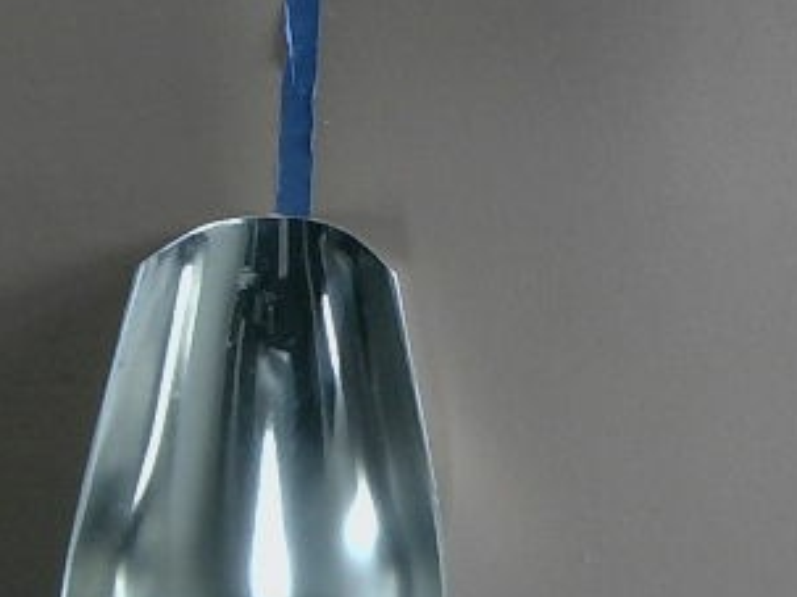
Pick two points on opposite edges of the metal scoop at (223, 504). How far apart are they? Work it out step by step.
Real size: about 9.3 cm
Opposite edges: (80, 504), (435, 504)
Apparent size = 435 - 80 = 355 px
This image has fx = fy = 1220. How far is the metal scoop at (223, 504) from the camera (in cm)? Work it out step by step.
Distance from the camera = focal length * real size / apparent size = 1220 * 9.3 / 355 = 32.0 cm
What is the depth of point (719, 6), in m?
0.354
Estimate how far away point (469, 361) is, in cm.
35.3
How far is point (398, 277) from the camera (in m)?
0.352
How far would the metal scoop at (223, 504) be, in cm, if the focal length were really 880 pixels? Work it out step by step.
Distance from the camera = focal length * real size / apparent size = 880 * 9.3 / 355 = 23.1 cm
